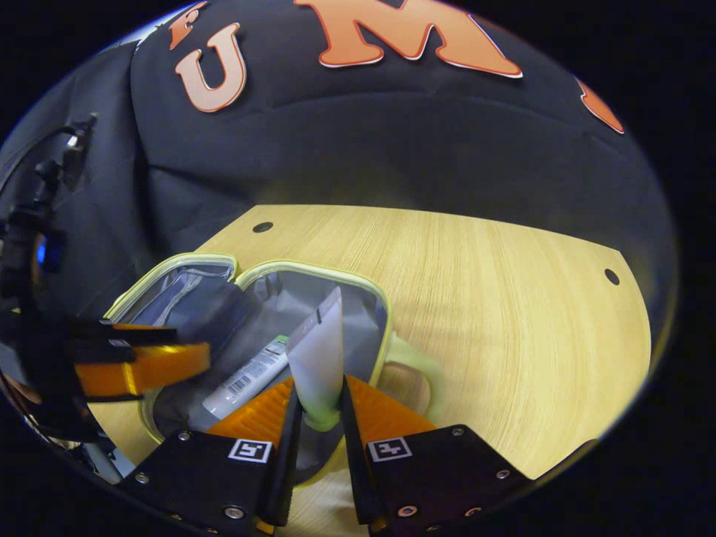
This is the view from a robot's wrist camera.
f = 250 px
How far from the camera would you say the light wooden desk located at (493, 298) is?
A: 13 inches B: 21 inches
A: 13 inches

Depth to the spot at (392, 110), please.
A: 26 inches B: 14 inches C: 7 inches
B: 14 inches

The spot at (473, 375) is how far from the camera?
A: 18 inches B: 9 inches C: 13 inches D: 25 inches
B: 9 inches

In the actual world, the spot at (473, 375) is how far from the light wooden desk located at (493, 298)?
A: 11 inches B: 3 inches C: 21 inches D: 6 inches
D: 6 inches

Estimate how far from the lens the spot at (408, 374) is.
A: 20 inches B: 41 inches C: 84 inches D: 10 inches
D: 10 inches

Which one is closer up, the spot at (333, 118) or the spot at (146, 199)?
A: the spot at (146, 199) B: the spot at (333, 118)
B: the spot at (333, 118)

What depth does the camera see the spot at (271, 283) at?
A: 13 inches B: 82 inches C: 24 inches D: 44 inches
A: 13 inches

